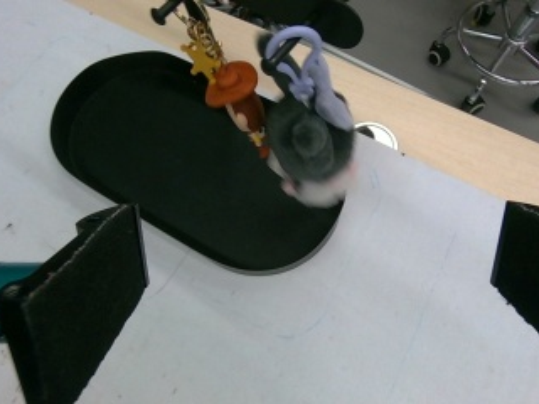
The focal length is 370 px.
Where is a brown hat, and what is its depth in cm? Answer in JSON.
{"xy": [233, 86], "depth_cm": 25.5}
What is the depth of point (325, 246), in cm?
32.4
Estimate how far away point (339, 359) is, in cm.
29.3
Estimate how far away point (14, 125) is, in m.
0.385
